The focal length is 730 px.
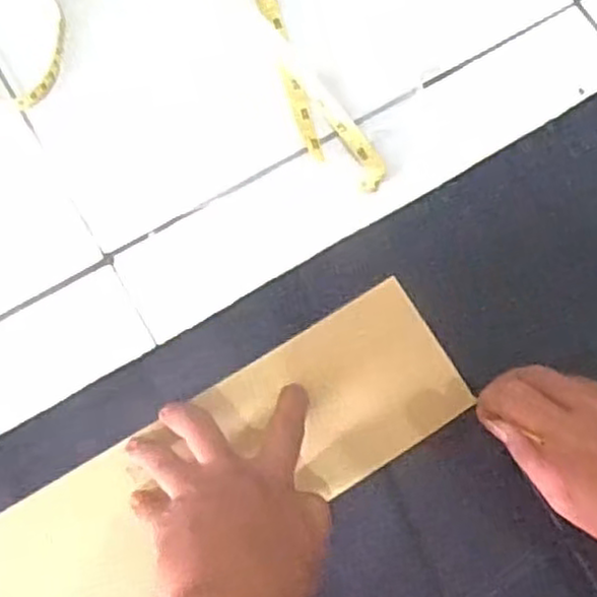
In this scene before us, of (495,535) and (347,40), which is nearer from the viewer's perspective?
(495,535)

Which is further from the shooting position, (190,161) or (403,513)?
(190,161)

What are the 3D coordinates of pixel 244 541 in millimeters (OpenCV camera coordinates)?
(-26, 119, 360)

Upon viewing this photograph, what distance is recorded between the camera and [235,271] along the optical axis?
0.495m

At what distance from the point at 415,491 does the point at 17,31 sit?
1.375 feet

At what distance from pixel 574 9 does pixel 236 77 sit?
262 millimetres

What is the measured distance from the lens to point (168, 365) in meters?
0.475

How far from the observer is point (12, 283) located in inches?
19.50

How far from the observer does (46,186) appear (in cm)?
50.6

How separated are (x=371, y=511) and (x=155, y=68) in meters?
0.340

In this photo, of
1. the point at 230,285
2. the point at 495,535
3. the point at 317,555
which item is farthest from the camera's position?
the point at 230,285

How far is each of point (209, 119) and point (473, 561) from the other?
345mm

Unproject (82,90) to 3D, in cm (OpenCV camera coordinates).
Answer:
(-15.1, -14.6, 52.3)

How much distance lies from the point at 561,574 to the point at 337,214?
26.6cm

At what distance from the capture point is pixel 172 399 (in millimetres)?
473

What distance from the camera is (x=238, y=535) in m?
0.363

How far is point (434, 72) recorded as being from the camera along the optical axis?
527 mm

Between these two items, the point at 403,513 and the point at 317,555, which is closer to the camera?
the point at 317,555

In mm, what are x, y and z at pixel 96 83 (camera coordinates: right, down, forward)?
(-142, -152, 525)

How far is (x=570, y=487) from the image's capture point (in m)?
0.375

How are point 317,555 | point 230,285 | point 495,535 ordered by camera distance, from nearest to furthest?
point 317,555 < point 495,535 < point 230,285

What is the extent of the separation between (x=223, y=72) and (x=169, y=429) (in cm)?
25.6

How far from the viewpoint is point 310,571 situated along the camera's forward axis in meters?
0.358
